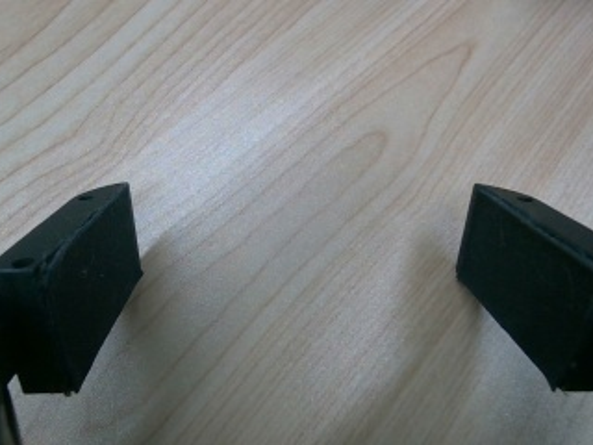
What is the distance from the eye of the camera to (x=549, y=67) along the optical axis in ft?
0.433

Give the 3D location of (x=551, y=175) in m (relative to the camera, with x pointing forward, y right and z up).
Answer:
(0.116, 0.071, 0.013)

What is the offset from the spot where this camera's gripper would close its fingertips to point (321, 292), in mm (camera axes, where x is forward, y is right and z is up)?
(-15, 2, -10)

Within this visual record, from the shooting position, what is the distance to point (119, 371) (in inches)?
3.43

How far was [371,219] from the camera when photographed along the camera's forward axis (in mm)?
106

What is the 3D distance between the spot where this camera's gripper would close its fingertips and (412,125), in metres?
0.046

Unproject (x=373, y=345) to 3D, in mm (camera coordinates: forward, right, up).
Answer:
(93, 18, -28)

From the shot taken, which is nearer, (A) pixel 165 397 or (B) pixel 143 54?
(A) pixel 165 397

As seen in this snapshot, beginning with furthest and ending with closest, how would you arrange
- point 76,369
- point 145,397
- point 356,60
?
1. point 356,60
2. point 145,397
3. point 76,369

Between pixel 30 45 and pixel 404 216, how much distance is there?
0.128 m

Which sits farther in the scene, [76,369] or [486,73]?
[486,73]

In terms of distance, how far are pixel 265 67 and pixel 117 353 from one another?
0.300 feet

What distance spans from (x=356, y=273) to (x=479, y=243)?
0.096ft

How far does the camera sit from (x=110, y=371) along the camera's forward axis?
0.087 metres

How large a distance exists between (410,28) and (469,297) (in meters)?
0.091

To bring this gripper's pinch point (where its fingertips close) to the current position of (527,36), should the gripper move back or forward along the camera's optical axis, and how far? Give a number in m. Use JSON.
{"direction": "forward", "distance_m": 0.024}

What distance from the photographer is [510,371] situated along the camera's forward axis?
93 millimetres

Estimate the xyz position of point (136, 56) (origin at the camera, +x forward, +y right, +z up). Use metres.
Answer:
(0.124, -0.051, 0.053)

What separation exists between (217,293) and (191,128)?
49 millimetres

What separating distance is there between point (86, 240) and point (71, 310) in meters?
0.012

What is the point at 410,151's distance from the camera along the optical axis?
11.6 centimetres

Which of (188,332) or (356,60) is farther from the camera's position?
(356,60)

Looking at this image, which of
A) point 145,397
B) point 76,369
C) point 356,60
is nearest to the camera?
point 76,369

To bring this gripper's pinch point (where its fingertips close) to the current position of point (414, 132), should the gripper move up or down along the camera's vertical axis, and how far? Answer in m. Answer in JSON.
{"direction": "up", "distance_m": 0.033}

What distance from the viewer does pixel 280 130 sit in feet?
0.380

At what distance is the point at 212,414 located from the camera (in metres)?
0.085

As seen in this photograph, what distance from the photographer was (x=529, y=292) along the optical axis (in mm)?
68
